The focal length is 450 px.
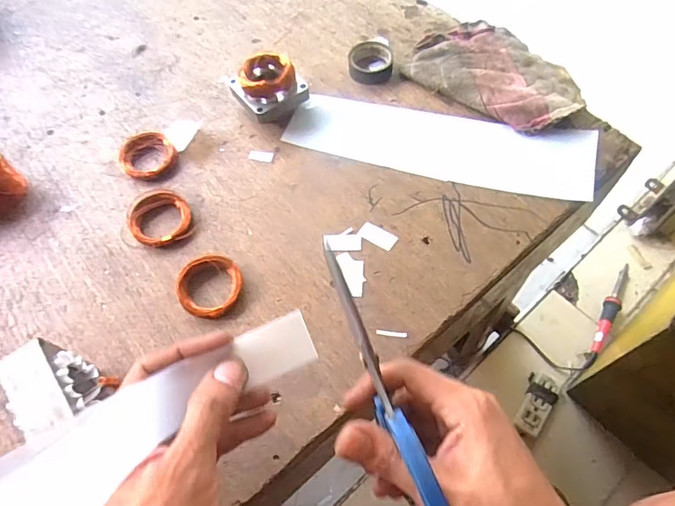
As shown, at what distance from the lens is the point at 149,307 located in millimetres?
369

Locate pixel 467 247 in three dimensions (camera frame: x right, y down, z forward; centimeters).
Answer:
(11.0, -0.4, 37.6)

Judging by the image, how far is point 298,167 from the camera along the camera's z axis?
42.8 centimetres

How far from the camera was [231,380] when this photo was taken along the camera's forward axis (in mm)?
245

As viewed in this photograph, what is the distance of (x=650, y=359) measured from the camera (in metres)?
0.55

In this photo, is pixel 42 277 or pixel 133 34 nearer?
pixel 42 277

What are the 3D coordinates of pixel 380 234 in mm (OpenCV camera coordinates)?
(37, -16, 387)

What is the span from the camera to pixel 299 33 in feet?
1.73

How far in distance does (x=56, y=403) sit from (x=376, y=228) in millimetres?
255

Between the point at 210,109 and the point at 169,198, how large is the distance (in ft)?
0.40

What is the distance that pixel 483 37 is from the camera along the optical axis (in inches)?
19.60

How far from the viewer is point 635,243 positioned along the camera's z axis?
2.989 ft

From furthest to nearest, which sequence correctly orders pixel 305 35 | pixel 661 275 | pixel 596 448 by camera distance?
pixel 661 275
pixel 596 448
pixel 305 35

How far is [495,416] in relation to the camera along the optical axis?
254 millimetres

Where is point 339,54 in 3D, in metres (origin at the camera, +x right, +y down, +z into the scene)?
(0.003, -0.223, 0.506)

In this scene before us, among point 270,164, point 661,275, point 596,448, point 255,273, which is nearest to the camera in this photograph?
point 255,273

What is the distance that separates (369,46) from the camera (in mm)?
488

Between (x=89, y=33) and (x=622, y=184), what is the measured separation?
118.7 centimetres

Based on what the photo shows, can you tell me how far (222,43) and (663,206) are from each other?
0.86m

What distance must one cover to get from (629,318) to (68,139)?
0.92m

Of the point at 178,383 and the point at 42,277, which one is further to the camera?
the point at 42,277

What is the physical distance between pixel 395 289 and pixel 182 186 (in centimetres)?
22.0

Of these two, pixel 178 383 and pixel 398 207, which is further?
pixel 398 207
